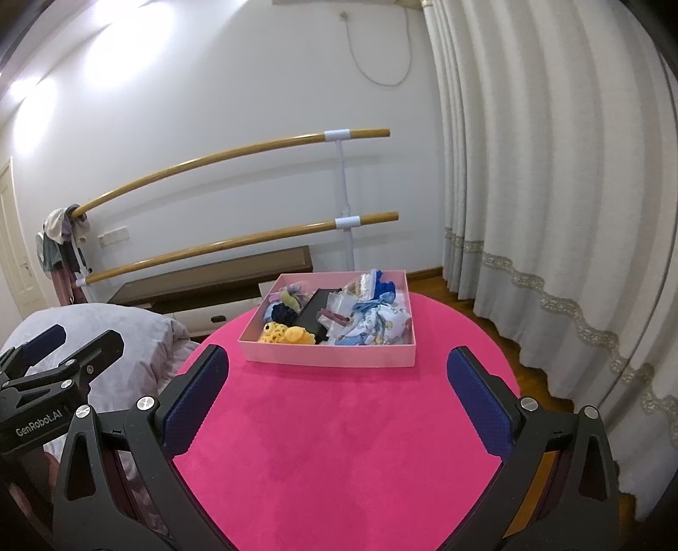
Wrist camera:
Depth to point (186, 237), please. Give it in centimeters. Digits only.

157.1

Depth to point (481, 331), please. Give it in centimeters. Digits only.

42.1

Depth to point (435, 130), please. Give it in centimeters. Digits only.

152.6

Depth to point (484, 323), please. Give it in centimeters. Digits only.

144.3

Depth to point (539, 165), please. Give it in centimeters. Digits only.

79.6

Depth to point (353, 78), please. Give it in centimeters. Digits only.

129.3

